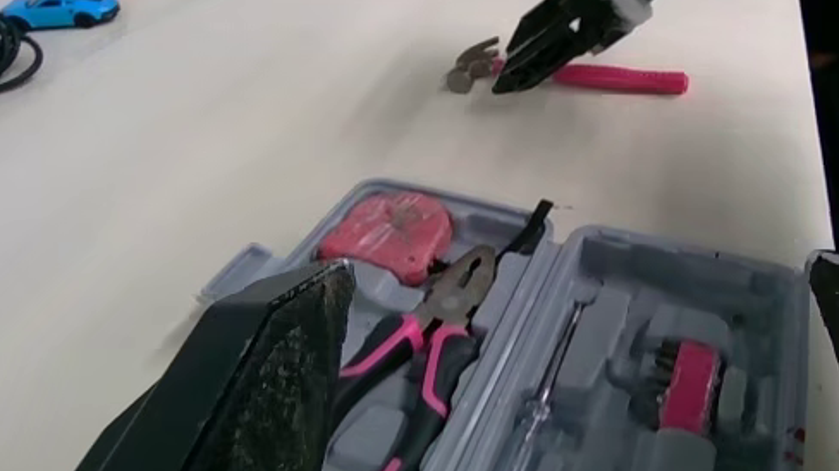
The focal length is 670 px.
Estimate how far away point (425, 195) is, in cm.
37.1
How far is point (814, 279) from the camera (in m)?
0.10
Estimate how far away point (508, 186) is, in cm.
39.6
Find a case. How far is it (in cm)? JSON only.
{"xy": [650, 289], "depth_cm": 31.5}
